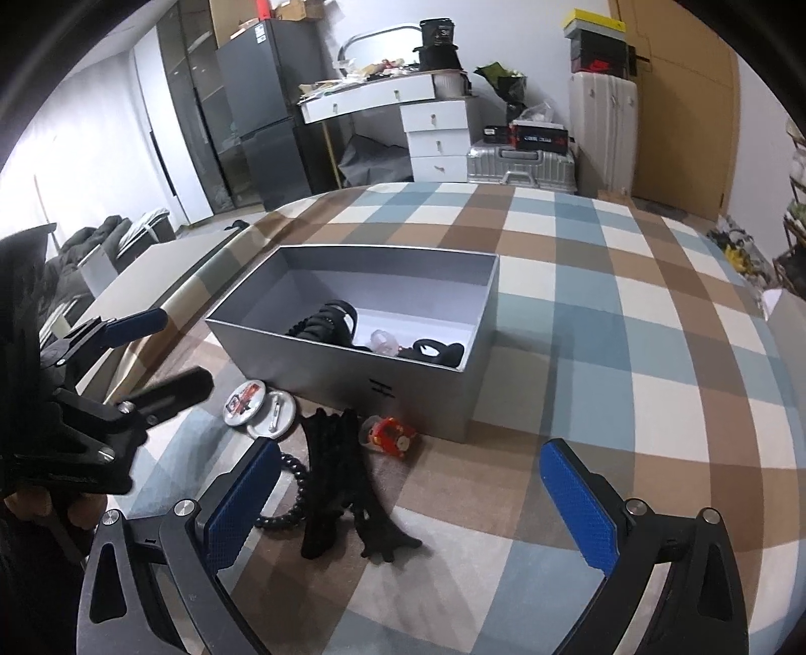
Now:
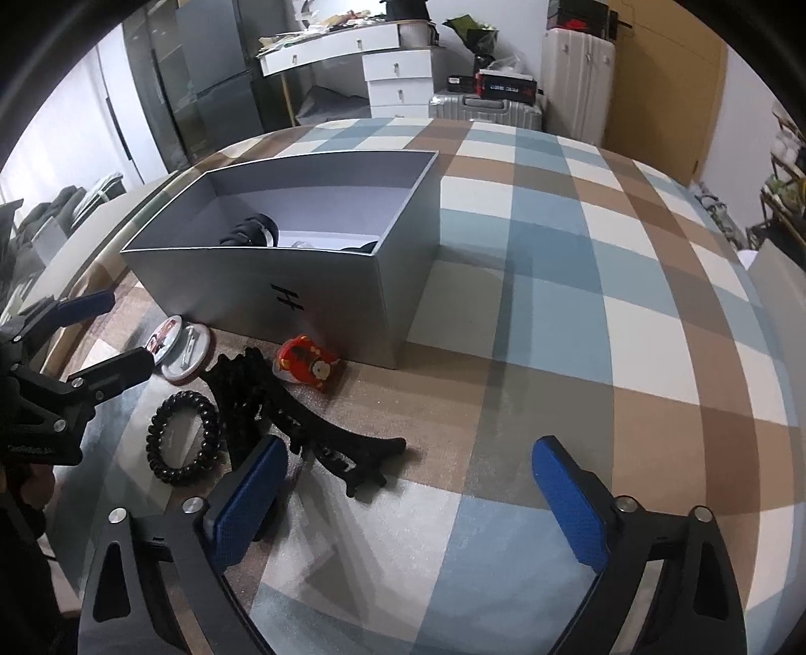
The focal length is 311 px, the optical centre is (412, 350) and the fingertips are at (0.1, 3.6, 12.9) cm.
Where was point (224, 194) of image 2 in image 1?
[297, 268]
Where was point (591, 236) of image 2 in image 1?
[624, 313]
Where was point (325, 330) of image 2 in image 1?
[407, 412]
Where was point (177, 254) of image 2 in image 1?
[270, 337]
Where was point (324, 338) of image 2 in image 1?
[404, 416]
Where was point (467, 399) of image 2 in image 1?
[519, 467]
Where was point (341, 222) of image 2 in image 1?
[414, 310]
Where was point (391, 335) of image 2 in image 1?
[462, 418]
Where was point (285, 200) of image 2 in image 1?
[360, 283]
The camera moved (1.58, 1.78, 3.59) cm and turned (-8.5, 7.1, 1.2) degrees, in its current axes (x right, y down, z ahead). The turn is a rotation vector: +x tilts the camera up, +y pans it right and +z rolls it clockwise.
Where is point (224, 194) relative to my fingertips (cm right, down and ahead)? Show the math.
Same point in image 1: (297, 268)
Lens distortion: too large to triangulate
Depth ≈ 18.7 cm
Right of the camera ≈ -14.6 cm
Down from the camera ≈ -12.1 cm
Offset = (right, down, depth) − fingertips = (-14.6, -12.1, 18.7) − (0.1, 3.6, 12.9) = (-14.7, -15.7, 5.8) cm
Between the fingers? no
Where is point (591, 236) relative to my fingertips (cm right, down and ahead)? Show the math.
Same point in image 1: (624, 313)
Lens distortion: too large to triangulate
Depth ≈ 19.5 cm
Right of the camera ≈ 13.5 cm
Down from the camera ≈ -8.6 cm
Offset = (right, down, depth) − fingertips = (13.5, -8.6, 19.5) − (0.1, 3.6, 12.9) = (13.4, -12.2, 6.6) cm
Between the fingers? no
